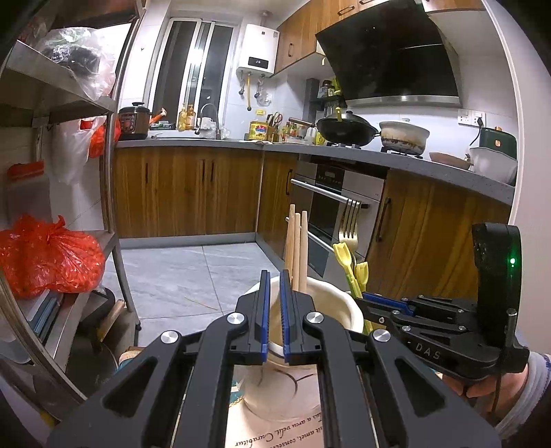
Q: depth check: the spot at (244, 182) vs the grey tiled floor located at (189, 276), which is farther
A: The spot at (244, 182) is more distant.
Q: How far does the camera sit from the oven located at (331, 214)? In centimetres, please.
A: Its depth is about 87.3 centimetres.
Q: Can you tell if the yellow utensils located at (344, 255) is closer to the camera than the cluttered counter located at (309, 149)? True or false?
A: true
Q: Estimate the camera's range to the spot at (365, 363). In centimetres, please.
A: 6.2 centimetres.
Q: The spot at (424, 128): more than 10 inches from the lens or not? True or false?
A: true
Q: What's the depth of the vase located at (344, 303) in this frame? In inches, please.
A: That's 5.6 inches.
